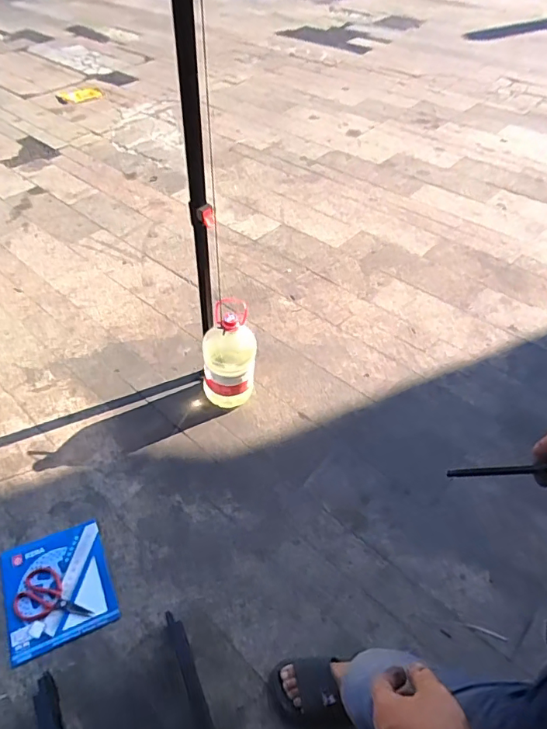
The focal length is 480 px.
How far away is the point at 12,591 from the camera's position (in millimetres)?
1087

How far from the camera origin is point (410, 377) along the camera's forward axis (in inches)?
62.94

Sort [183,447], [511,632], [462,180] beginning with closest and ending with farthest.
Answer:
1. [511,632]
2. [183,447]
3. [462,180]

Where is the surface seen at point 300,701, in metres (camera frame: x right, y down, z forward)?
(0.050, 0.673, 1.003)

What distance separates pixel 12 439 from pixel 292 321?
1.00 metres

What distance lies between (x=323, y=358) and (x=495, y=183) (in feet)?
4.54

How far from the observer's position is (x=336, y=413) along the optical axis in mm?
1497

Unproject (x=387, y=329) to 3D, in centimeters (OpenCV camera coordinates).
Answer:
(39.2, -12.6, 173.3)

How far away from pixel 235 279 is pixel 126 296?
0.42 m

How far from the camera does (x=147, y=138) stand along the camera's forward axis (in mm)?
2560

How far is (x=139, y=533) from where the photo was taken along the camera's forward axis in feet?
4.01

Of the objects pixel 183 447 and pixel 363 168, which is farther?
pixel 363 168

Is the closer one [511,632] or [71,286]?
[511,632]

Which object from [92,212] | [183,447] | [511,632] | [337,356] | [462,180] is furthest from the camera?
[462,180]

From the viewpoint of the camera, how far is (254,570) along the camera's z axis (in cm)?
116.6

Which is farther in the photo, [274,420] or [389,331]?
[389,331]

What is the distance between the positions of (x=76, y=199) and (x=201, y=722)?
80.26 inches

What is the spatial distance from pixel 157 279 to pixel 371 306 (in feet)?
2.69

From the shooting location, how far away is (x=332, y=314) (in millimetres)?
1774

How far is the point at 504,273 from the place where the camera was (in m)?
1.96

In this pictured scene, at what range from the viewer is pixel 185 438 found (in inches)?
54.98

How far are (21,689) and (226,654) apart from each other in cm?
43.1

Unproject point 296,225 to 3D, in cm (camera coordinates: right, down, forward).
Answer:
(9.4, -61.6, 213.4)
